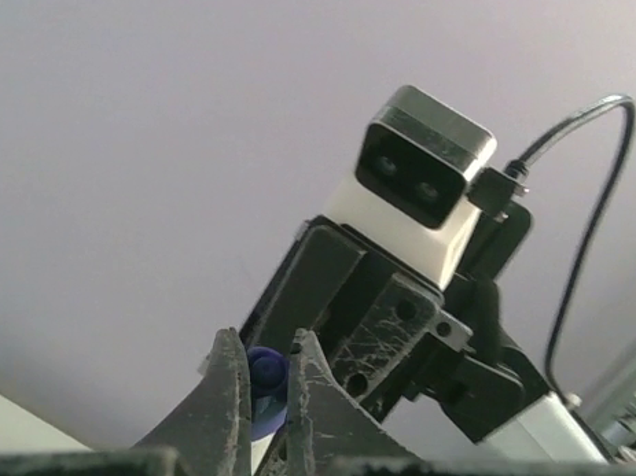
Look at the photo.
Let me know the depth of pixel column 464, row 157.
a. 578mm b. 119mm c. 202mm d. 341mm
c
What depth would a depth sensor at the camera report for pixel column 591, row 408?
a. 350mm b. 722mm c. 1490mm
b
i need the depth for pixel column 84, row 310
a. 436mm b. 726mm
b
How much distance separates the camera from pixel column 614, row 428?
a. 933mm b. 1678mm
a
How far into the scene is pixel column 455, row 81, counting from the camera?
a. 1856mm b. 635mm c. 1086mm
b
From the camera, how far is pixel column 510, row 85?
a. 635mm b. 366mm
a
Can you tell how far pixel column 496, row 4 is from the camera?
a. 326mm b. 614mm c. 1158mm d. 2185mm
b
